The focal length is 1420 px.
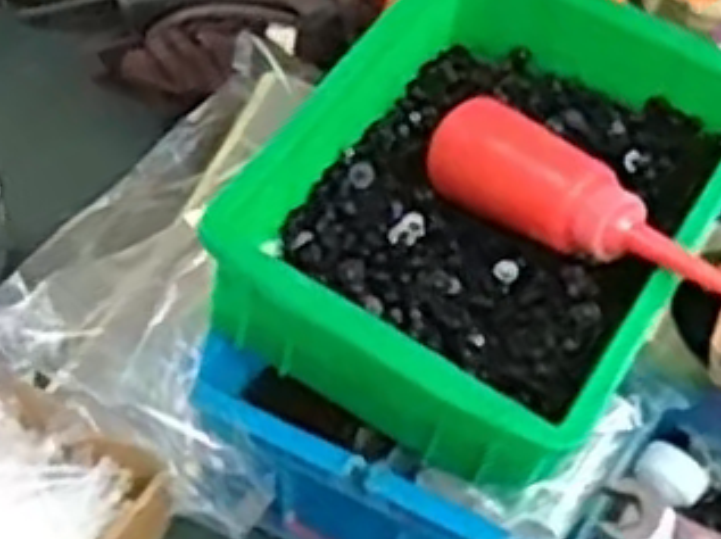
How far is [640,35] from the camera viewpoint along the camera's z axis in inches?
27.84

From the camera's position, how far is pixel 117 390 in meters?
0.555

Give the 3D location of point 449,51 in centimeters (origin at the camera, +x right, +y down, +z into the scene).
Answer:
(4.4, -11.1, 73.8)

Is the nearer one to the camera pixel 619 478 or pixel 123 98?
pixel 619 478

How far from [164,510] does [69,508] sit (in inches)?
1.72

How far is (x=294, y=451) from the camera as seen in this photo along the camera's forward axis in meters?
0.610

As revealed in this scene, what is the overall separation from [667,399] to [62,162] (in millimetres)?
391

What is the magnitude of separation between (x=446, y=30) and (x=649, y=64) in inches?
3.91

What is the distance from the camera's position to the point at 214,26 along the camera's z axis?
83.5cm

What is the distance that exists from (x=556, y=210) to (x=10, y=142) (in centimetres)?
39.0

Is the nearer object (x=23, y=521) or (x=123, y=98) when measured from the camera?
(x=23, y=521)

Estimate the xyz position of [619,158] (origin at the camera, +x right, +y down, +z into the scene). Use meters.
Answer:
(0.125, -0.054, 0.711)

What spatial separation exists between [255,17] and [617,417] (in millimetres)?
350

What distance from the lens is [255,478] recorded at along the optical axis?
637 mm

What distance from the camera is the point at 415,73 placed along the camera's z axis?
0.721 metres

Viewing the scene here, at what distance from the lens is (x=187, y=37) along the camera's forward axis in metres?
0.832

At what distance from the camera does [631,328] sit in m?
0.590

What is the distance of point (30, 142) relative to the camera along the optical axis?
86.2 cm

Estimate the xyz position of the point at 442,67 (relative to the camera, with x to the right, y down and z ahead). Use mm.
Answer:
(41, -103, 742)

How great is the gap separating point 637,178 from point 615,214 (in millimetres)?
101
